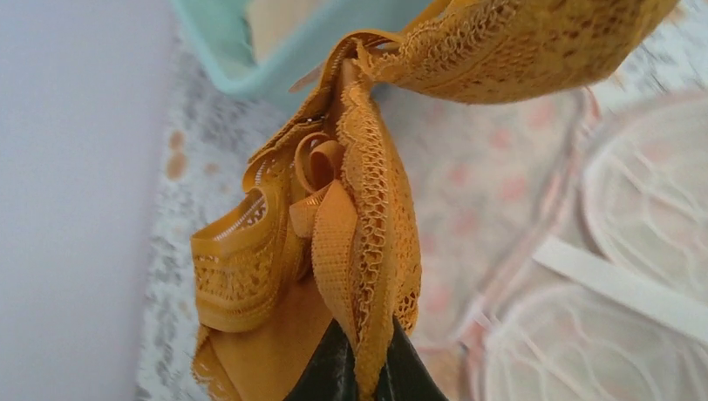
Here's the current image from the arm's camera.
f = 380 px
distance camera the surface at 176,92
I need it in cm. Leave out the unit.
56.4
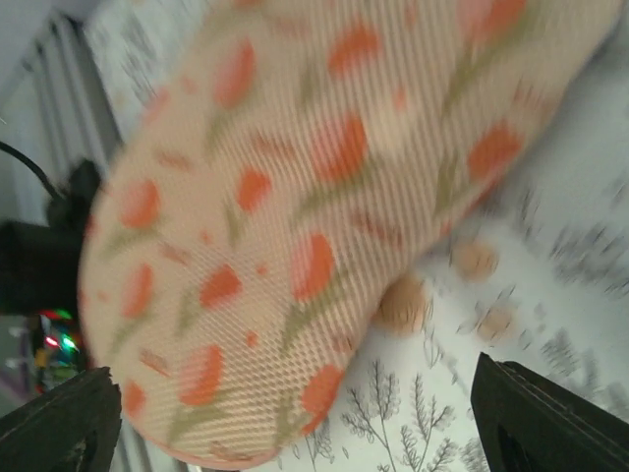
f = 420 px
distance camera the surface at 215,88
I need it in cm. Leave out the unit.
19.2
